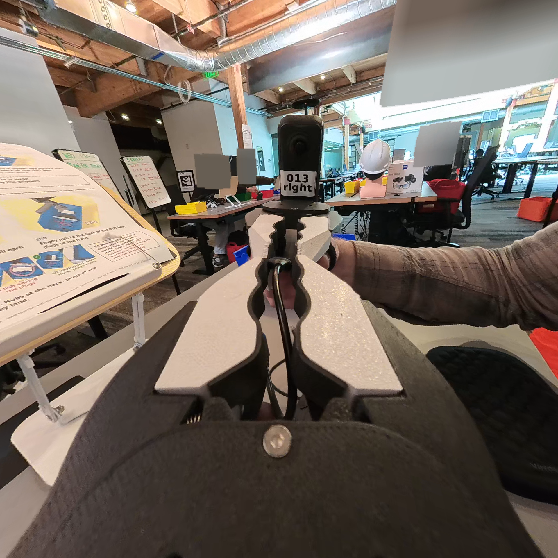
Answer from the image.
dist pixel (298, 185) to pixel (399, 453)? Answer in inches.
10.1

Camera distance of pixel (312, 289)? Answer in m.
0.099

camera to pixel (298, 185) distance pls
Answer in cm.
26.3

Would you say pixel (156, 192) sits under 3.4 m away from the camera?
yes

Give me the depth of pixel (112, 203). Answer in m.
0.412

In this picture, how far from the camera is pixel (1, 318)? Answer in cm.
23.2

